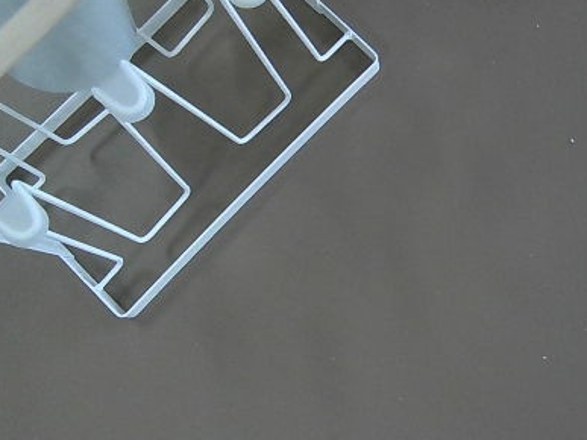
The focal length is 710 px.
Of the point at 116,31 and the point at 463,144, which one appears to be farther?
the point at 463,144

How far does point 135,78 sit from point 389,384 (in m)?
0.23

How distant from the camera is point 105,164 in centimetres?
47.0

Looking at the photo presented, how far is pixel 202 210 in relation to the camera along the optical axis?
1.487 ft

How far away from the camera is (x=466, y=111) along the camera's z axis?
0.43 meters

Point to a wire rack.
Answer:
(149,161)

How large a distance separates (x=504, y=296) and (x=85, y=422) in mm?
266

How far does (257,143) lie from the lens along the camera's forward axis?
45.4 centimetres

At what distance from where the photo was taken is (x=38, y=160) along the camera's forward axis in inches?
18.82

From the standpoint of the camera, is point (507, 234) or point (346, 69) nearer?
point (507, 234)

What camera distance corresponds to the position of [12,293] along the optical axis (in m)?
0.47

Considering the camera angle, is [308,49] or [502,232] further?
[308,49]

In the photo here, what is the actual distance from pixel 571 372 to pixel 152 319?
0.26m

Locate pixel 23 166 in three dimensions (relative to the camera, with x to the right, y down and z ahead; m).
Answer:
(-0.173, -0.035, 0.472)

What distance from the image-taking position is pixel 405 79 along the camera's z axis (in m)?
0.44

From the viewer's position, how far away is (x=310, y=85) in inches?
17.86

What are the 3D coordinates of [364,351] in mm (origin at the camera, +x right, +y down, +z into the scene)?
(43, 79, 421)

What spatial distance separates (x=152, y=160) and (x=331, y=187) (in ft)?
0.39
